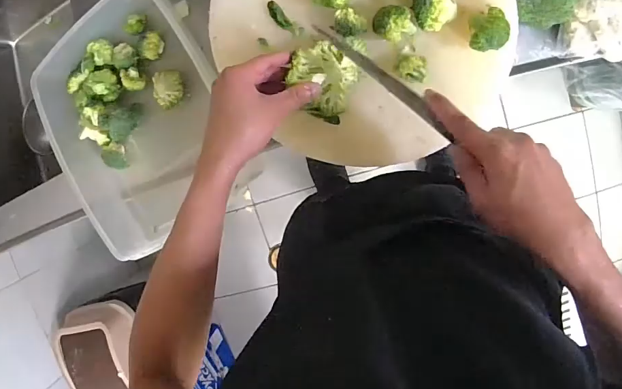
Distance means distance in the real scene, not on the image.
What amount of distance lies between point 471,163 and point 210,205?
0.227 metres

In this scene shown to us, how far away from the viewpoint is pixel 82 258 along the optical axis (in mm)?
1231

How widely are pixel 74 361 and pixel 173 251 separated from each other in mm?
897

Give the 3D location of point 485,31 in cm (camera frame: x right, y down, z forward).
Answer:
(18.4, -17.5, 39.6)

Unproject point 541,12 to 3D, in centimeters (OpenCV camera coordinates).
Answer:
(29.3, -23.6, 44.6)

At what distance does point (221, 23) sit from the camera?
0.467m

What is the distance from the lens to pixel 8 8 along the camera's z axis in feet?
3.025

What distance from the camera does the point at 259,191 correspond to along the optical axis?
56.10 inches

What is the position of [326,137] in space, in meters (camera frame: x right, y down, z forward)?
(0.018, -0.064, 0.473)

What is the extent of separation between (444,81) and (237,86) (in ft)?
3.596

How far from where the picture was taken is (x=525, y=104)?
127.4 centimetres

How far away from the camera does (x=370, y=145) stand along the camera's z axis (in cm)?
47.1

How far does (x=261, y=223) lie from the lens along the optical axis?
140.3 centimetres

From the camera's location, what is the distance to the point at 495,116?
4.352 ft

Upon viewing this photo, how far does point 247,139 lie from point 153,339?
0.670ft

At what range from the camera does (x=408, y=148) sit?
18.43 inches
